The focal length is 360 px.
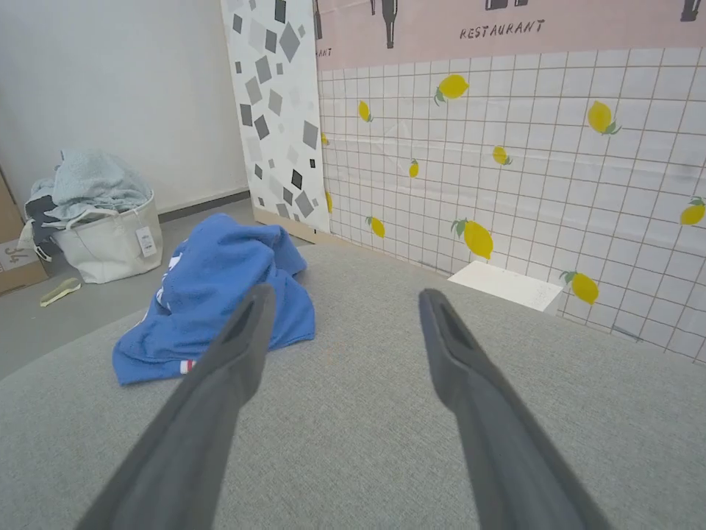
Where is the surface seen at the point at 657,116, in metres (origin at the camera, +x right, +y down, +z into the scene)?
(0.473, -0.231, 0.569)

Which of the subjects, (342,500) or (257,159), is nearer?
(342,500)

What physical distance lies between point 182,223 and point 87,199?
582 mm

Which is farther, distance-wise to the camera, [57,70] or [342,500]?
[57,70]

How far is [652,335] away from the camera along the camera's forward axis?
26.62 inches

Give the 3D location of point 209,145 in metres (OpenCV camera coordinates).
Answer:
(-0.690, -0.576, 1.697)

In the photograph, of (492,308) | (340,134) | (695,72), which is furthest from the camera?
(340,134)

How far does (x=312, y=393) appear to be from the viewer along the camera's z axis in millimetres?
265

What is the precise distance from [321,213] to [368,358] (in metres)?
0.99

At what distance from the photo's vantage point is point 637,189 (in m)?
0.62

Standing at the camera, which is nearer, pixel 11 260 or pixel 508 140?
pixel 508 140

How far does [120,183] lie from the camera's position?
1161mm

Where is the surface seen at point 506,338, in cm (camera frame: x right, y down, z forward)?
(13.0, 6.3, 31.3)

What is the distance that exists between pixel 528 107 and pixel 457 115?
0.487ft

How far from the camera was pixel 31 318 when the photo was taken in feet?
3.37

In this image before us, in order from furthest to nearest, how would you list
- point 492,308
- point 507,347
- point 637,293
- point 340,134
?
point 340,134
point 637,293
point 492,308
point 507,347

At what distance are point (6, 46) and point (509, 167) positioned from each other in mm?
1611

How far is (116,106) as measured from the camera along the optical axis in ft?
4.51

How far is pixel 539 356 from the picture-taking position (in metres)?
0.29

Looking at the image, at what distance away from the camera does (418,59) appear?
805 mm

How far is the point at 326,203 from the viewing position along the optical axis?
3.976 feet

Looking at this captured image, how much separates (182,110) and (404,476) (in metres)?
1.76

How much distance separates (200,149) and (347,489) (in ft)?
5.83
